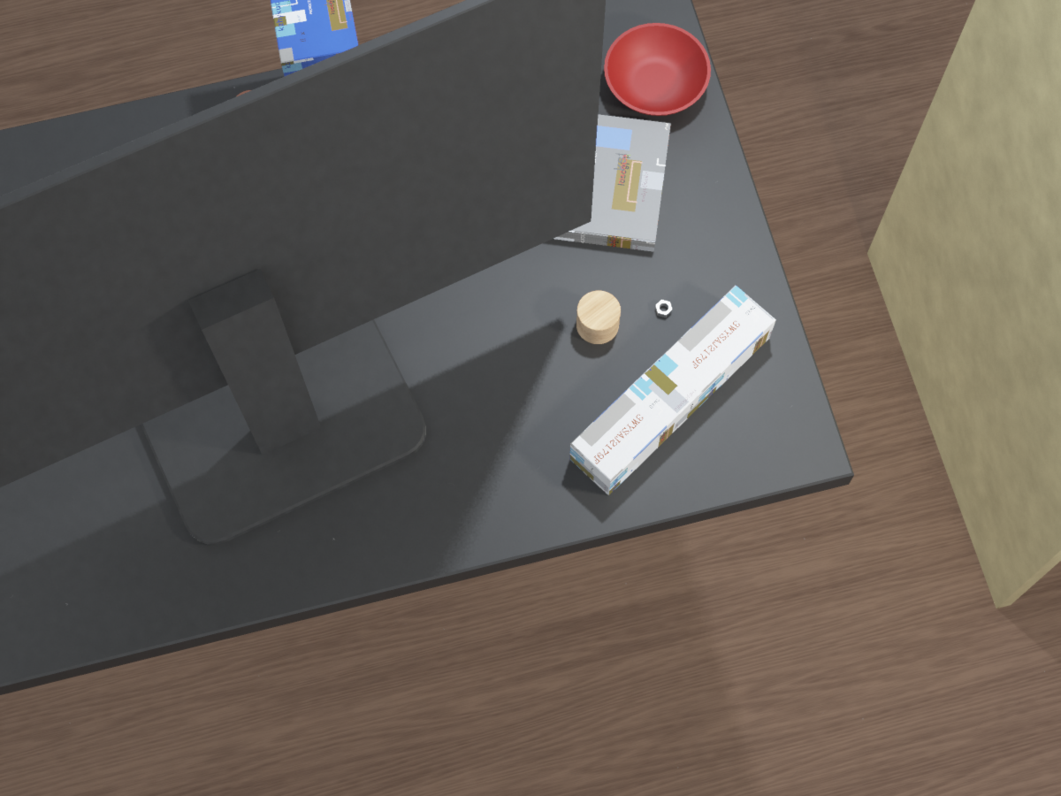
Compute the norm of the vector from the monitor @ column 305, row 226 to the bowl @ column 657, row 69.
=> Approximately 0.52 meters.
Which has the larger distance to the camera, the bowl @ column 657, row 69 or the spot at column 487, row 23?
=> The bowl @ column 657, row 69.
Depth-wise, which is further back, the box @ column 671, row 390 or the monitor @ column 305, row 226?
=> The box.
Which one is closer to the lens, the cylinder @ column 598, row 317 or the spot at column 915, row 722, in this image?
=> The cylinder @ column 598, row 317.
